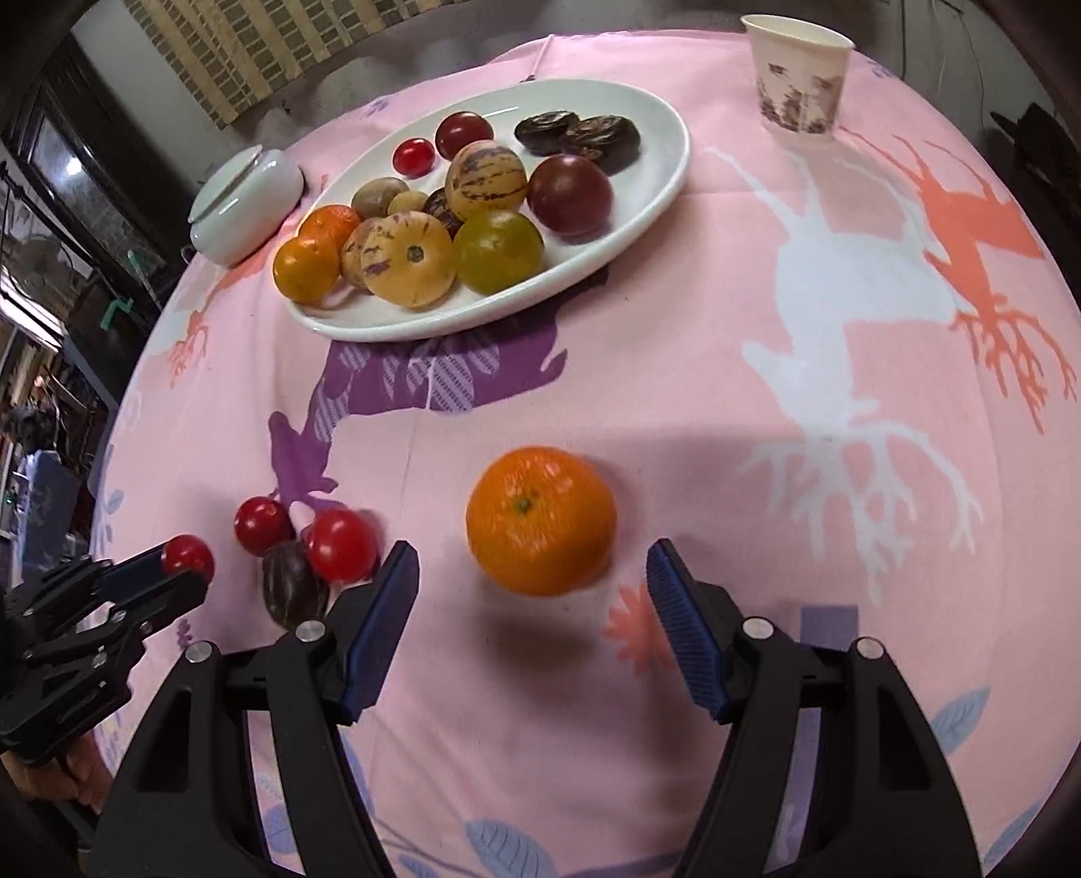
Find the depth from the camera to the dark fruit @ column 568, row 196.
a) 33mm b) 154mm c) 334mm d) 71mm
b) 154mm
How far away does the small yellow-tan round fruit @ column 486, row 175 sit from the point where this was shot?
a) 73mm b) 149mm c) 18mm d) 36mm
b) 149mm
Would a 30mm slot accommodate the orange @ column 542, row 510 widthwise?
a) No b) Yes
a) No
